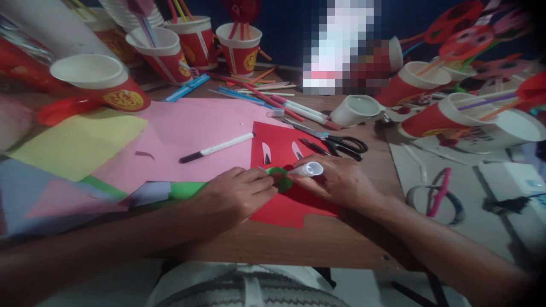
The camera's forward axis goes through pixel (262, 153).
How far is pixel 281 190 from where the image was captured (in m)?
0.209

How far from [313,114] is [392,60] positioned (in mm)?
176

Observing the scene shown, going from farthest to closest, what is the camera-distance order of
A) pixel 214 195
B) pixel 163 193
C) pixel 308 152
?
pixel 308 152
pixel 163 193
pixel 214 195

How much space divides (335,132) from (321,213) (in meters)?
0.193

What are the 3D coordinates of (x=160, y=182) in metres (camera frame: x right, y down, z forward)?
(-0.146, 0.056, 0.192)

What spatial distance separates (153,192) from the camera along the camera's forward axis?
0.607 feet

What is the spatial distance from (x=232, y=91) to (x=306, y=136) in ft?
0.650

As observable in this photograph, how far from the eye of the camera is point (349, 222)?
0.207m

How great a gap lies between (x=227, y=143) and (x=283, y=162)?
10.3cm

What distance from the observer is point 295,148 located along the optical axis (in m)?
0.239

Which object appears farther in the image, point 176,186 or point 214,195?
point 176,186

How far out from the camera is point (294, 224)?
0.613 feet

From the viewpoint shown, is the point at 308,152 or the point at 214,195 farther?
the point at 308,152

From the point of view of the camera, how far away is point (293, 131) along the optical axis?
0.254 metres

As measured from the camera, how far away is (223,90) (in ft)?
0.912

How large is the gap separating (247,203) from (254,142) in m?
0.136

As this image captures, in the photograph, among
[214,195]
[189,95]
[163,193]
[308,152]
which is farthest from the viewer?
[189,95]

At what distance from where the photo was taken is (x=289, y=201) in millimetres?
203

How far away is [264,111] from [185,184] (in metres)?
0.221

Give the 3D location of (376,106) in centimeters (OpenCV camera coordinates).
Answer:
(20.2, -11.0, 23.3)

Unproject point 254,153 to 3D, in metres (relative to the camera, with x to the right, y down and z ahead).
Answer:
(-0.012, 0.000, 0.228)

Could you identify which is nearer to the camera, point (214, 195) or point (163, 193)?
point (214, 195)

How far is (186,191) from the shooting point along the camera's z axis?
19.6 cm
